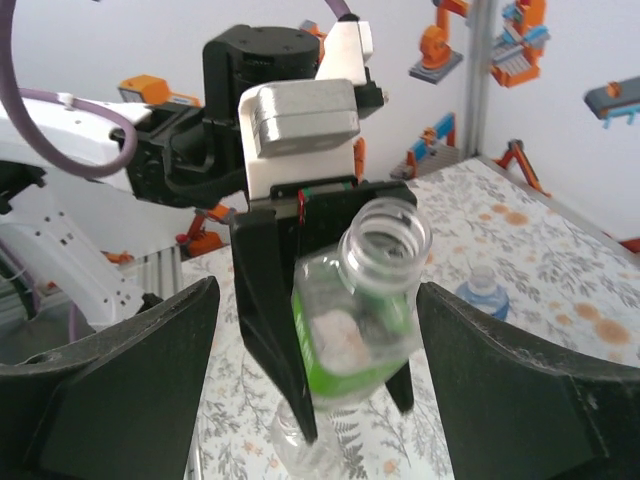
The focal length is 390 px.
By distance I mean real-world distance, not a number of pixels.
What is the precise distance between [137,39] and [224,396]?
1.869ft

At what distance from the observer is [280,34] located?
24.4 cm

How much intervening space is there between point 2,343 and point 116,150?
67.5 cm

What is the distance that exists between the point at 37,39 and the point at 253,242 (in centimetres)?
63.1

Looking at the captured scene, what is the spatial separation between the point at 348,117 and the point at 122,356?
0.413ft

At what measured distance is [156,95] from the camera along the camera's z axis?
0.676 meters

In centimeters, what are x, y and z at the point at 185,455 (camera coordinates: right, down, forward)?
(-4.0, 6.4, 11.5)

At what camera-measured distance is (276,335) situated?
202 mm

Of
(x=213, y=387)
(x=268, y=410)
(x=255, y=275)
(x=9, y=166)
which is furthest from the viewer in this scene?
(x=213, y=387)

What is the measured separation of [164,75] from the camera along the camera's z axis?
66.4cm

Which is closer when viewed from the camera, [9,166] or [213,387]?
[9,166]

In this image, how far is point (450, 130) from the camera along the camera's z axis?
94.0 centimetres

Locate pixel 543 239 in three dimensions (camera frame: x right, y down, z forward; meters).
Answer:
(0.391, 0.002, 0.690)

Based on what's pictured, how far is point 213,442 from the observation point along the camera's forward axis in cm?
51.8

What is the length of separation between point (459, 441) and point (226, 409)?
0.513 meters

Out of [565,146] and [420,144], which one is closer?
[565,146]

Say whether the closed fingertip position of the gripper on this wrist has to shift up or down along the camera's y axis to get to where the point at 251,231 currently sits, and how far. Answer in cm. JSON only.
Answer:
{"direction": "up", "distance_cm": 2.2}

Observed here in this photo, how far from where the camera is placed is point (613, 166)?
0.646 m

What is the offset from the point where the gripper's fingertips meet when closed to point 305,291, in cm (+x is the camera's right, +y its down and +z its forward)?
(-0.6, 0.5, 2.9)

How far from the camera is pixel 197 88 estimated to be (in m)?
0.693

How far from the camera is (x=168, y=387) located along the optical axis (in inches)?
3.97

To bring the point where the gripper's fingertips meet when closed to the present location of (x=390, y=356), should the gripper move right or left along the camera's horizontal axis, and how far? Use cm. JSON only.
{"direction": "right", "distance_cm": 3.2}

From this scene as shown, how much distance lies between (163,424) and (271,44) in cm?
21.1

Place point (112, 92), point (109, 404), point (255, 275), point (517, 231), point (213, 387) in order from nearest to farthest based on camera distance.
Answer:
1. point (109, 404)
2. point (255, 275)
3. point (213, 387)
4. point (112, 92)
5. point (517, 231)

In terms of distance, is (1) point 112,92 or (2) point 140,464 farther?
(1) point 112,92

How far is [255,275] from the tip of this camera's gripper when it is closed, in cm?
5.5

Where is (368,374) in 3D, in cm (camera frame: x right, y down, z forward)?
(2.1, 6.2, 18.0)
